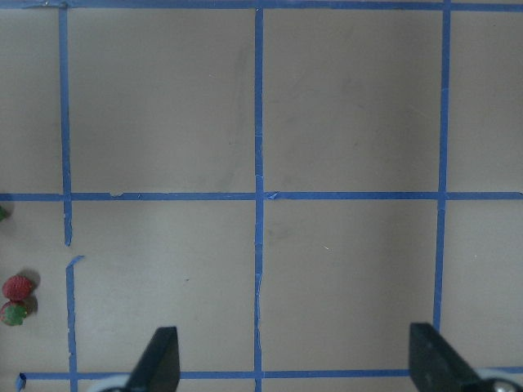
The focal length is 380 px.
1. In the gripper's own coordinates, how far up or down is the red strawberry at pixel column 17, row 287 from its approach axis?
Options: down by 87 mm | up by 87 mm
down by 87 mm
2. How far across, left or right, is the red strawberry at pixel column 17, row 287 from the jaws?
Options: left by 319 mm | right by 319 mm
left by 319 mm
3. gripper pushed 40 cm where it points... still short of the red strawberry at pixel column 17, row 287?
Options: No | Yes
No
